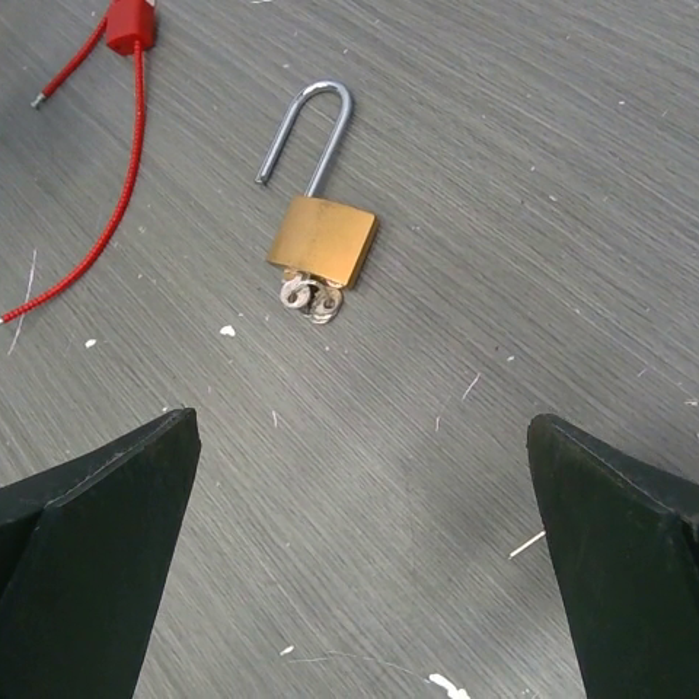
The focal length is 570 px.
[request] State the distance between the gripper fingertips and the brass padlock. I need it in inches. Reply in plain English.
[reply] It measures 7.8 inches.
